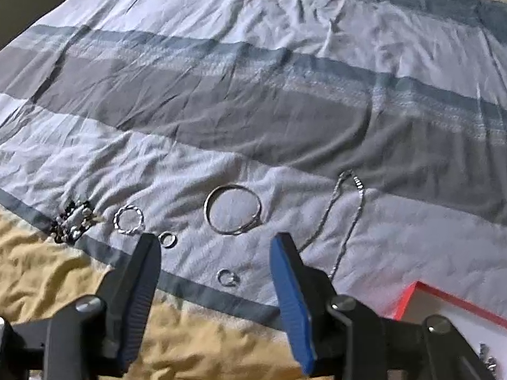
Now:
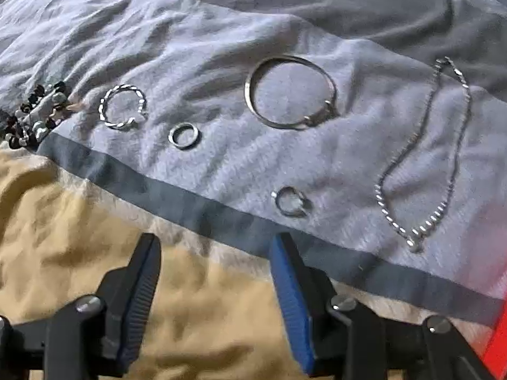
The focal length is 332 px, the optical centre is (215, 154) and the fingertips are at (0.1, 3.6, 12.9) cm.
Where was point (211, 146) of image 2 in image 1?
[182, 246]
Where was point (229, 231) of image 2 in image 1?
[192, 294]
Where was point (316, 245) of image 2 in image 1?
[241, 302]
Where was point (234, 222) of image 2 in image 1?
[195, 289]
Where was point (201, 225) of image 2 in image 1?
[177, 291]
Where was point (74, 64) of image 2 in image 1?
[94, 187]
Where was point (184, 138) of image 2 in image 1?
[167, 241]
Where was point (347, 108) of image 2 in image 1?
[268, 218]
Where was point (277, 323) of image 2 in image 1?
[218, 343]
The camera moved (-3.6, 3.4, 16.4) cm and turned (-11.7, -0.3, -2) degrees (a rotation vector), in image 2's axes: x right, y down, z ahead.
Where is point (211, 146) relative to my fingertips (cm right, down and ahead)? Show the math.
In image 1: (182, 246)
Lens distortion: too large to triangulate
Depth by eye ≈ 23.2 cm
Right of the camera = (x − centre x) × depth ÷ focal length = (211 − 215) × 23.2 ÷ 332 = -0.3 cm
Down from the camera = (y − centre y) × depth ÷ focal length = (146 − 154) × 23.2 ÷ 332 = -0.6 cm
Offset = (right, down, depth) − fingertips = (-0.3, -0.6, 23.2) − (0.1, 3.6, 12.9) = (-0.4, -4.2, 10.3) cm
Between the fingers? no
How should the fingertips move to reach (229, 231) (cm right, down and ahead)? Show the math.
In image 1: (192, 294)
Lens distortion: too large to triangulate
Depth by eye ≈ 20.3 cm
Right of the camera = (x − centre x) × depth ÷ focal length = (229 − 215) × 20.3 ÷ 332 = 0.9 cm
Down from the camera = (y − centre y) × depth ÷ focal length = (231 − 154) × 20.3 ÷ 332 = 4.7 cm
Offset = (right, down, depth) − fingertips = (0.9, 4.7, 20.3) − (0.1, 3.6, 12.9) = (0.8, 1.1, 7.4) cm
Between the fingers? no
